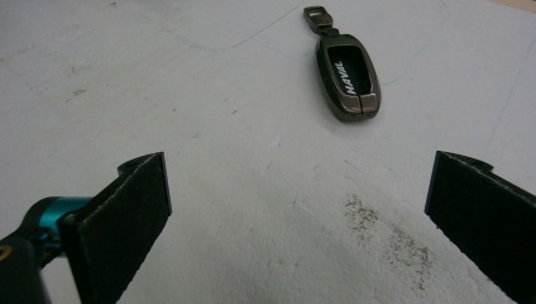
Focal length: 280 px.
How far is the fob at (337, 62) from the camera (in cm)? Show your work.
True size ≈ 3.6 cm
Opposite edges: (319, 68), (366, 53)
Apparent size = √((366 - 319)² + (68 - 53)²) = 49 px
Distance = focal length × true size / apparent size = 280 × 3.6 / 49 = 20.6 cm
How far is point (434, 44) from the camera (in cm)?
23.8
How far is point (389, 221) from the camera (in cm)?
14.5
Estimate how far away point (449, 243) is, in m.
0.14
